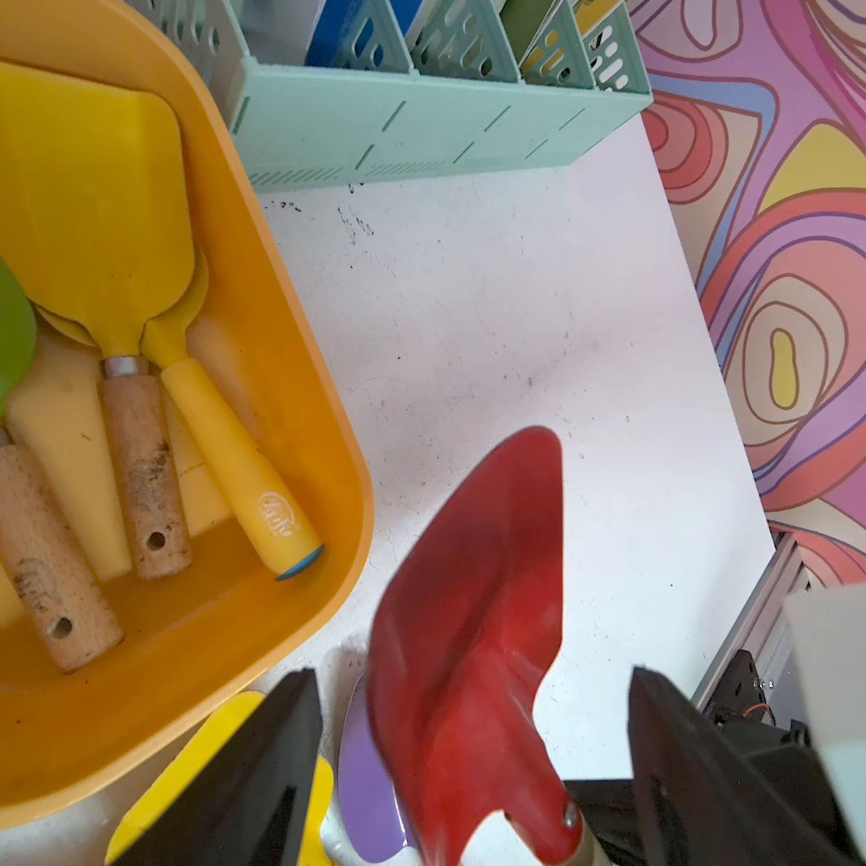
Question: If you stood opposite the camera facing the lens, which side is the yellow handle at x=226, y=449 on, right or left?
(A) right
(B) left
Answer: A

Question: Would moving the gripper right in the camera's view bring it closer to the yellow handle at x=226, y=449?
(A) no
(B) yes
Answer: A

